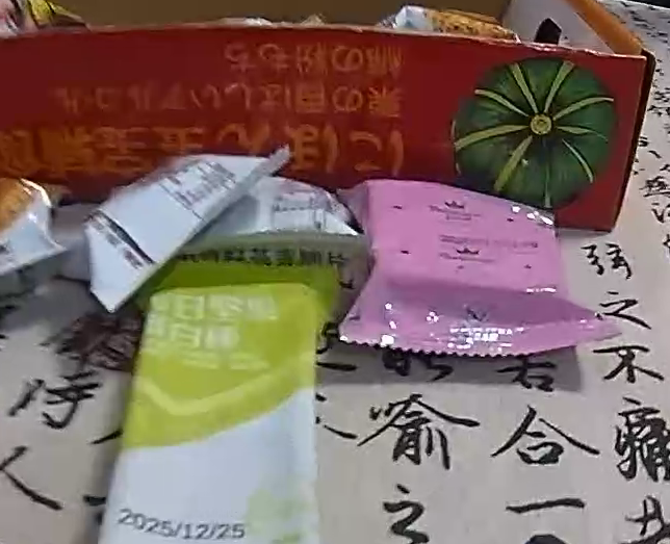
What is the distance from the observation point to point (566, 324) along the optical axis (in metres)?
0.204

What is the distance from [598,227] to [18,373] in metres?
0.207

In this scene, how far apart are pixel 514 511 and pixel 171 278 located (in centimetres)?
10.5

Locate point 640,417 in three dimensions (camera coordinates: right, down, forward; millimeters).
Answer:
(82, 37, 194)

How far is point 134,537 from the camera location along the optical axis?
0.432 feet

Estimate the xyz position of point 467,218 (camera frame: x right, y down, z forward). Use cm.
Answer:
(4.1, -1.7, 23.8)

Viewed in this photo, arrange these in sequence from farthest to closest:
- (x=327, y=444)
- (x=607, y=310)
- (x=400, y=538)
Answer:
1. (x=607, y=310)
2. (x=327, y=444)
3. (x=400, y=538)

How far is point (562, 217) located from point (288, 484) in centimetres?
17.2

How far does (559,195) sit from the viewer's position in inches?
10.66

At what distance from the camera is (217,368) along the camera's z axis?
0.572 ft

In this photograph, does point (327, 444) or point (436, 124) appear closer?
point (327, 444)

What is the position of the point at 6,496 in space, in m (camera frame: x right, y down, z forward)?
(-0.076, 0.051, 0.162)

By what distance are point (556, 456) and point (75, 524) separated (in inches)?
4.51

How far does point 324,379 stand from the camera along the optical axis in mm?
203

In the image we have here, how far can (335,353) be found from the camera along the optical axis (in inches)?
8.34

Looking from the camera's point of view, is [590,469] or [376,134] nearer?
[590,469]

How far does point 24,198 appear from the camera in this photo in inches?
9.54

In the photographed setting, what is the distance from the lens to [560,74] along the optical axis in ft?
0.807

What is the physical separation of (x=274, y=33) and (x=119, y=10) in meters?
0.259

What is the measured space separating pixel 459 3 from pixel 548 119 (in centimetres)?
21.9

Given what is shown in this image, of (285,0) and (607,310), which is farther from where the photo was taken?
(285,0)

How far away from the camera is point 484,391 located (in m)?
0.201

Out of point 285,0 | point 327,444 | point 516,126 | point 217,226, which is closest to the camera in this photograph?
point 327,444
